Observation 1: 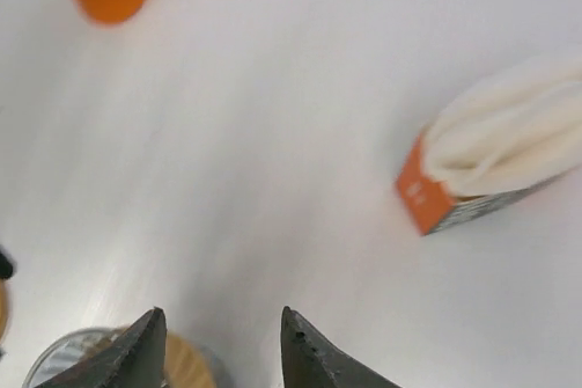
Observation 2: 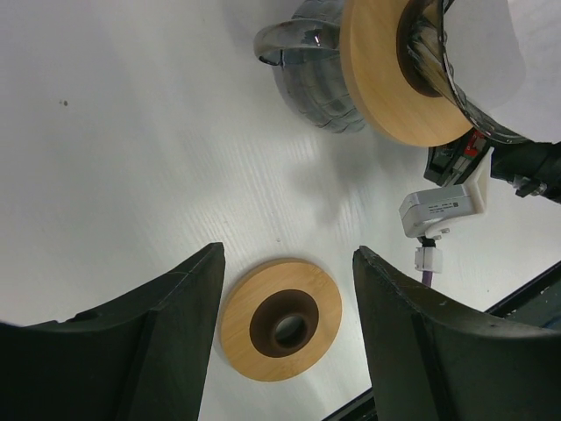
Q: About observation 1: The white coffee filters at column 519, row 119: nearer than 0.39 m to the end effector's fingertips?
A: yep
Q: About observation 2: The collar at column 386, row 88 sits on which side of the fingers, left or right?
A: I'd say right.
